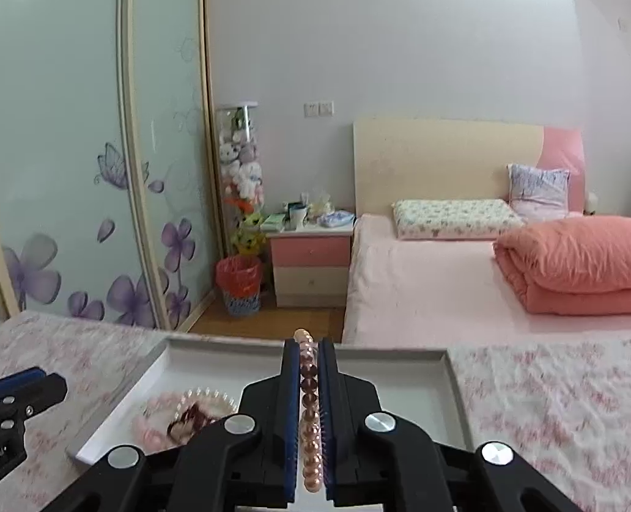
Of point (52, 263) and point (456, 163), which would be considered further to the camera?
point (456, 163)

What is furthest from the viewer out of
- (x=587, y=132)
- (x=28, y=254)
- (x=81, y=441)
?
(x=587, y=132)

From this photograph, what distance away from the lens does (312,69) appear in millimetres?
2075

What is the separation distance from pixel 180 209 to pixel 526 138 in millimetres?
2055

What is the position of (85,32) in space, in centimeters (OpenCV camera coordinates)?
(-88.4, -86.4, 106.6)

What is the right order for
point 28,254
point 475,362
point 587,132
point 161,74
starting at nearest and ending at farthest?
point 475,362 → point 28,254 → point 161,74 → point 587,132

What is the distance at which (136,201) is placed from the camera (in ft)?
4.996

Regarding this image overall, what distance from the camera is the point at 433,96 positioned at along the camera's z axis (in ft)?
6.653

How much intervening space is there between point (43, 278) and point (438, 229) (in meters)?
1.672

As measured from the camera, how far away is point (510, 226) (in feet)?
5.491

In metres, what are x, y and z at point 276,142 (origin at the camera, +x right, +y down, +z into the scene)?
(-0.241, -0.698, 2.245)

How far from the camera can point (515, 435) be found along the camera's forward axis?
0.924 feet

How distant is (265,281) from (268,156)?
0.771 meters

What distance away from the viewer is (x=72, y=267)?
1.150m

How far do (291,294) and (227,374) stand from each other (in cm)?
174.6

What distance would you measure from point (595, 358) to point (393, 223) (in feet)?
5.531

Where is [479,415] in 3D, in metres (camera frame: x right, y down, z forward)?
(0.159, 0.154, 0.318)

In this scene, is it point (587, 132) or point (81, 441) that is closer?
point (81, 441)

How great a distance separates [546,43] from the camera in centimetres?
178.1

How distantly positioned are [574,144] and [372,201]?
138.9cm

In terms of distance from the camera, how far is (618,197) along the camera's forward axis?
6.563 feet

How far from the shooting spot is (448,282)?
4.377ft

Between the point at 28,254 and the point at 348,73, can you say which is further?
the point at 348,73
